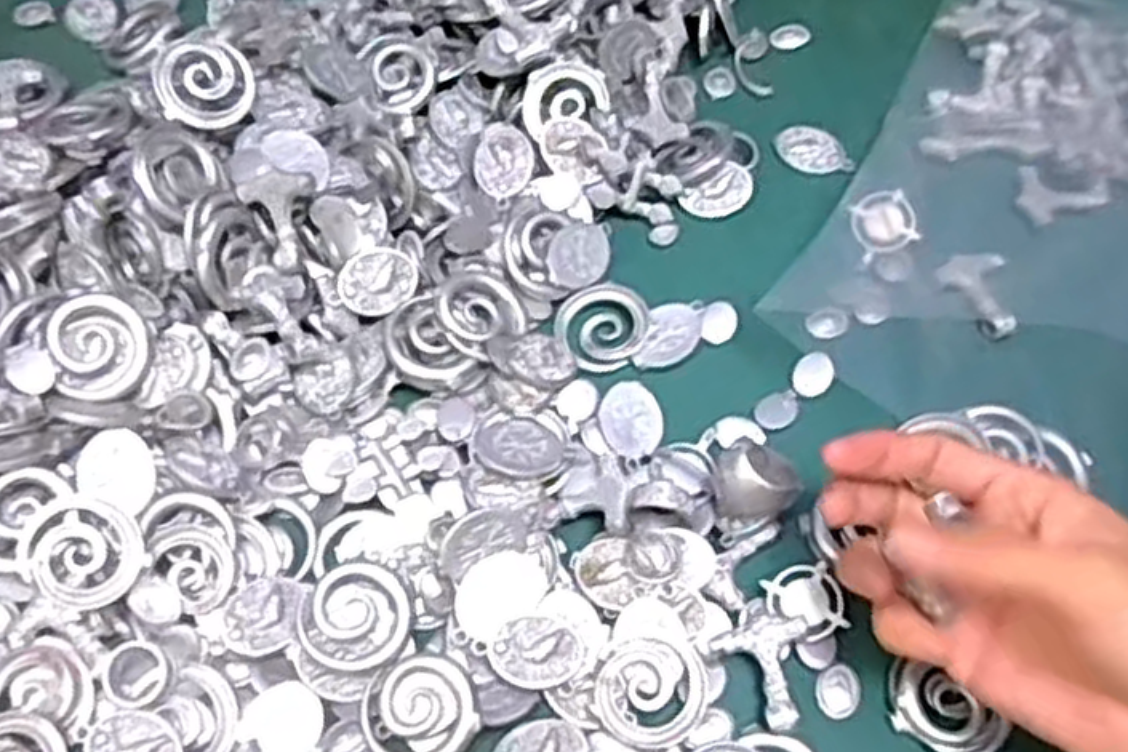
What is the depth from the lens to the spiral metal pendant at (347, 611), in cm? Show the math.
Opposite edges: (299, 617), (411, 617)
True size across the line of sight ≈ 3.9 cm
Size in the image = 411 - 299 = 112 px
Focal length ≈ 1110 px
Distance from the camera = focal length · true size / size in the image = 1110 · 3.9 / 112 = 38.7 cm
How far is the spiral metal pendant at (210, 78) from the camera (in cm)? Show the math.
Opposite edges: (151, 84), (256, 84)
True size across the line of sight ≈ 4.3 cm
Size in the image = 256 - 151 = 105 px
Distance from the camera = focal length · true size / size in the image = 1110 · 4.3 / 105 = 45.5 cm
